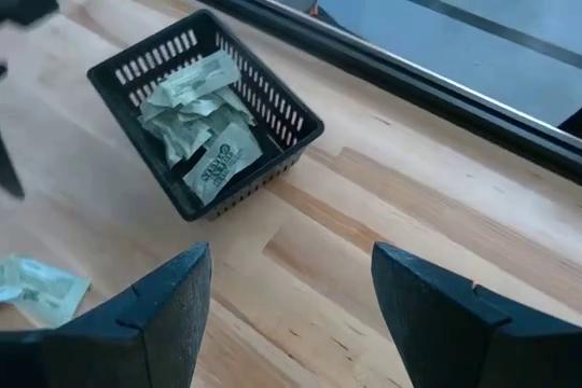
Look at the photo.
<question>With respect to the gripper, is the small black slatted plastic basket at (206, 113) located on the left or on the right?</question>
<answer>Going by the photo, left.</answer>
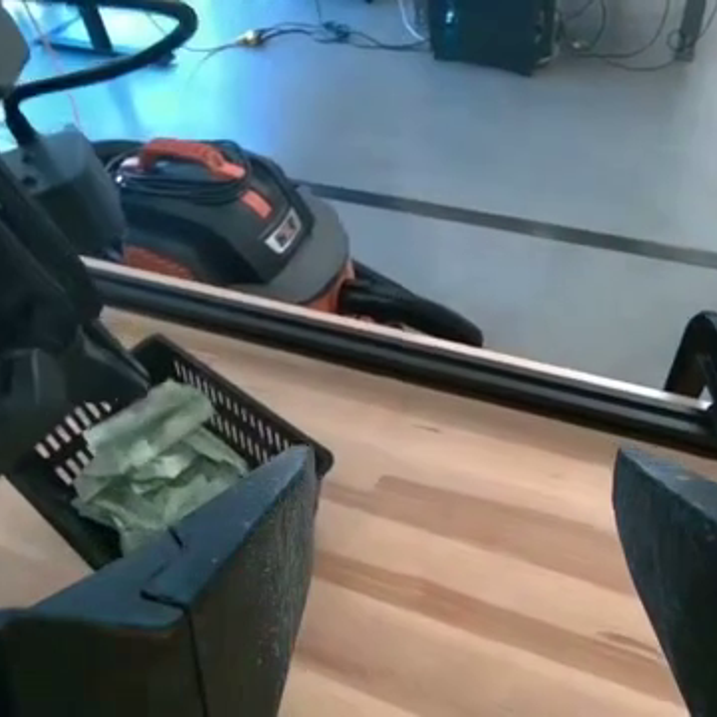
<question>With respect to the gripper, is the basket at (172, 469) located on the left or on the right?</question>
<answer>Going by the photo, left.</answer>
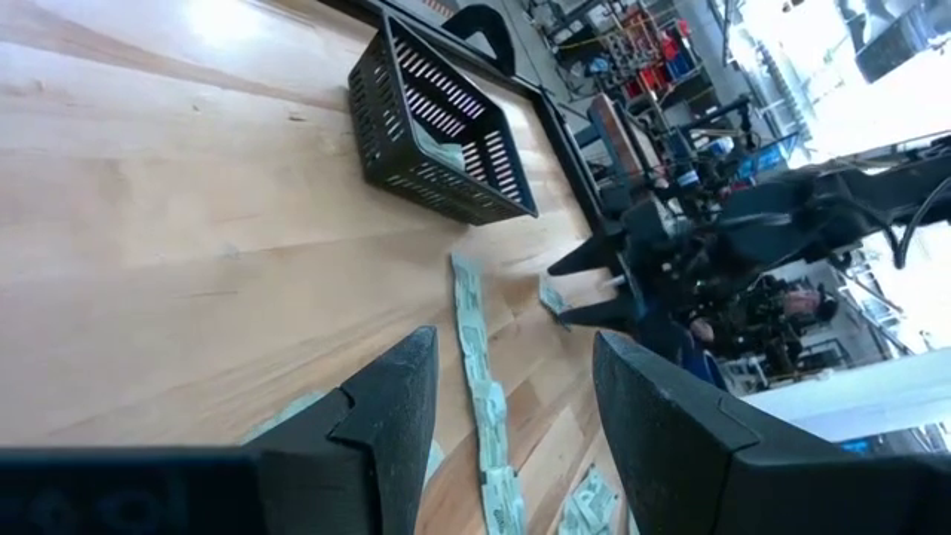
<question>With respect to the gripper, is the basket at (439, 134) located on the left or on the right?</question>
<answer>Going by the photo, left.</answer>
